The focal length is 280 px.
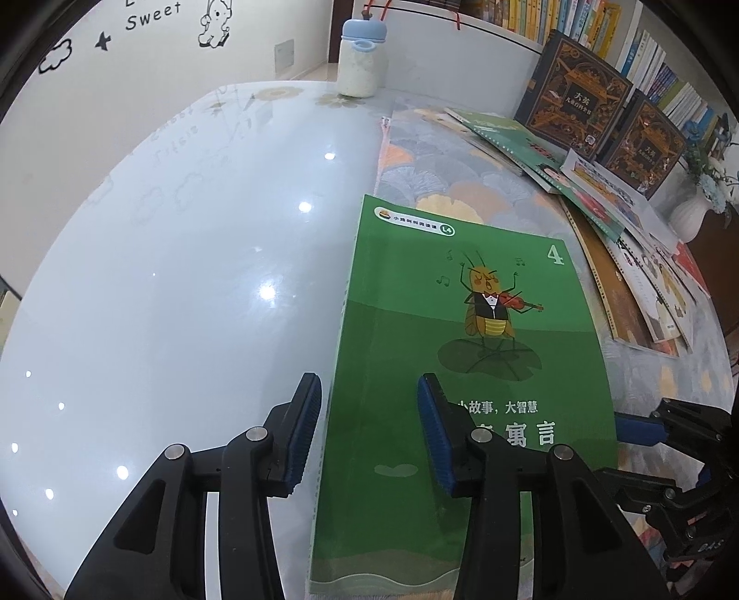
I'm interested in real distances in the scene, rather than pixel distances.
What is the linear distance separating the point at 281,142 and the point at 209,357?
9.35 inches

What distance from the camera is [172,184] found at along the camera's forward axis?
21.1cm

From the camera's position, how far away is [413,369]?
13.1 centimetres

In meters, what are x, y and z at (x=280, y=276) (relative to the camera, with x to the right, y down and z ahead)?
(-0.052, -0.019, 0.165)

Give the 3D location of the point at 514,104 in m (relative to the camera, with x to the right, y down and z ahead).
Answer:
(0.283, -0.389, 0.382)

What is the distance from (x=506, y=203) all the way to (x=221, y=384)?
0.264 m

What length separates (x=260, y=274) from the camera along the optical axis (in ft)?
0.539

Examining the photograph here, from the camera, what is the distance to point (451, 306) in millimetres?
152

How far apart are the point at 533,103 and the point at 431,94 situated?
19.8 centimetres

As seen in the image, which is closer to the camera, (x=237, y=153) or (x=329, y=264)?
(x=329, y=264)

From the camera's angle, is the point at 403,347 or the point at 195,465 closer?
the point at 195,465

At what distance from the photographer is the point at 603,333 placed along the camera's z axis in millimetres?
166

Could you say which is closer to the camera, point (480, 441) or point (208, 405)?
point (480, 441)

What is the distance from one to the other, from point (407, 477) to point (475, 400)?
0.050m

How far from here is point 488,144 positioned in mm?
295

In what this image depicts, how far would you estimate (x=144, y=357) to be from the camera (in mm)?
127

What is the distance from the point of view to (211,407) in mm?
120
